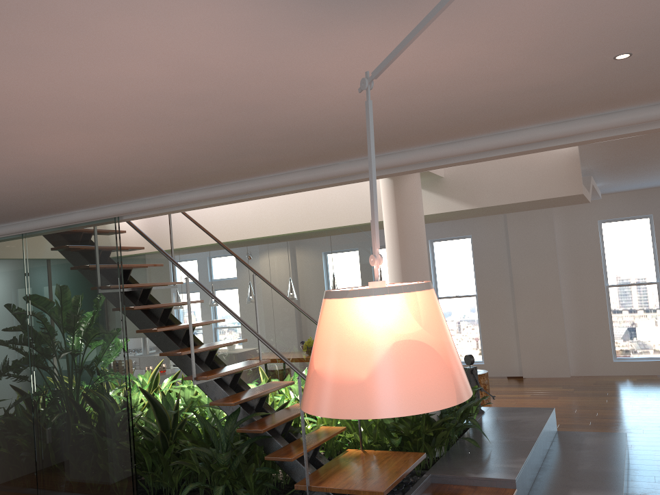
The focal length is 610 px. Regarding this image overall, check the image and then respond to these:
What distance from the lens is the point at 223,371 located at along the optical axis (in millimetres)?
4183

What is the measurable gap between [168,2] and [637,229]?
30.1 ft

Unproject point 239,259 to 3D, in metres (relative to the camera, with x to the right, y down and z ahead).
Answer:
(-0.72, 0.09, 4.80)

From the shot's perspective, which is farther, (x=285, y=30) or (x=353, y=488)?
(x=353, y=488)

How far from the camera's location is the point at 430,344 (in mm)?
1155

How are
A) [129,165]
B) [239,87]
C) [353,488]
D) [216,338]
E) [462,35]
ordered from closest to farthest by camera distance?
[462,35] < [239,87] < [129,165] < [353,488] < [216,338]

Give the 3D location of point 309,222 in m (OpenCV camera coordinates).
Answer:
(-0.20, -0.25, 6.01)

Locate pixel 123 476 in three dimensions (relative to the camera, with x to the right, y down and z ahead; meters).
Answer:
(-1.34, 1.49, 3.95)

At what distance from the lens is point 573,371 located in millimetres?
9293

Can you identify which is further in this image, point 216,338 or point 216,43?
point 216,338

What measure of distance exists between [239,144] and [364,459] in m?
2.43

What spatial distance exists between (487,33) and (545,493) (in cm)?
358

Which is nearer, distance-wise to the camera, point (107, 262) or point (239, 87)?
point (239, 87)

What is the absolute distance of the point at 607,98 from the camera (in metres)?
2.39

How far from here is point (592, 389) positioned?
8.16 m

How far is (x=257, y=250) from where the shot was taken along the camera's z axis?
254 inches

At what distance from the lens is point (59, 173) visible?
9.41 ft

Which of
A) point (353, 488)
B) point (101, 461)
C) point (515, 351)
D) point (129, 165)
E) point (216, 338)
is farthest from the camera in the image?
point (515, 351)

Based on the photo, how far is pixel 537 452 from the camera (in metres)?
4.69

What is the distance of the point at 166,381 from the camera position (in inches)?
251

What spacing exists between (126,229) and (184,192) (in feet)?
12.4

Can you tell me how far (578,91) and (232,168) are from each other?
165cm

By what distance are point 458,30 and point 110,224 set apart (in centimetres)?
306
